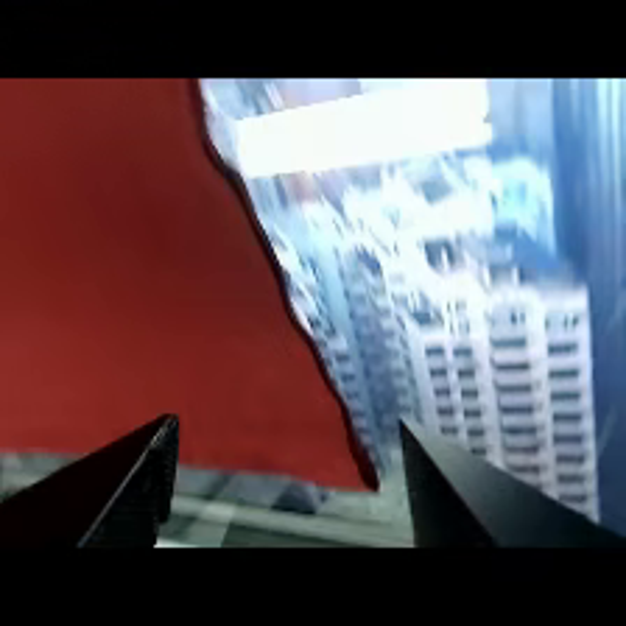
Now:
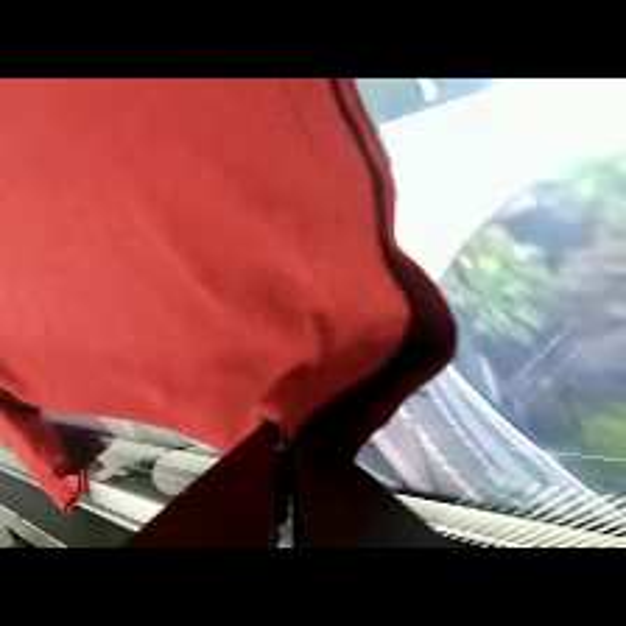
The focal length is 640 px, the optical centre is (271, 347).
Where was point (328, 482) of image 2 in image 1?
on the gripper
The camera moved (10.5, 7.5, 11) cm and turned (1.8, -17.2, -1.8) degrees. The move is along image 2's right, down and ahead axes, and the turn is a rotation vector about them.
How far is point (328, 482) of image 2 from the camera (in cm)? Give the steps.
Same point in image 1: it moves with the camera, so can't triangulate
Depth by eye ≈ 15.2 cm
